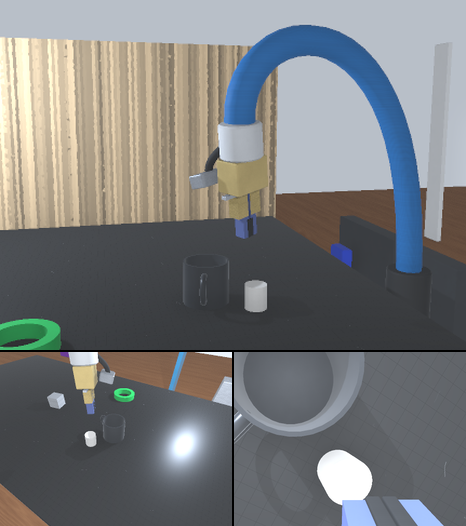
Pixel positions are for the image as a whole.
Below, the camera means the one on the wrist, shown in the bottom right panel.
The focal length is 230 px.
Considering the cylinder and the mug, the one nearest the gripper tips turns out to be the cylinder.
